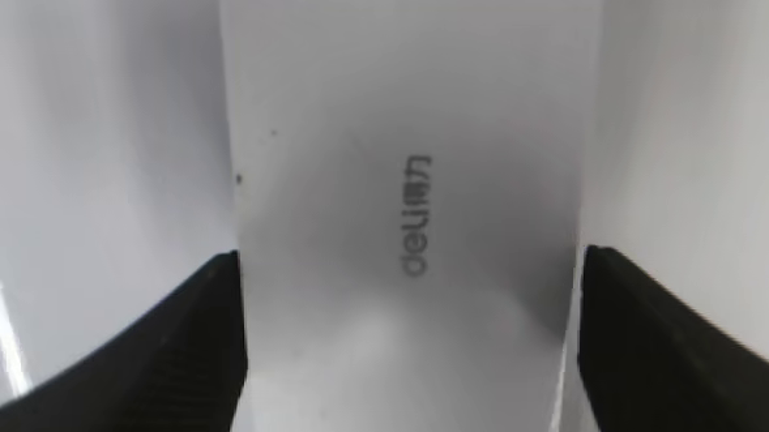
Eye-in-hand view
**Question:** What would it take, sideways and vertically, for the arm to point at the eraser seen at (411, 106)?
**Answer:** Left by 0 cm, then up by 4 cm

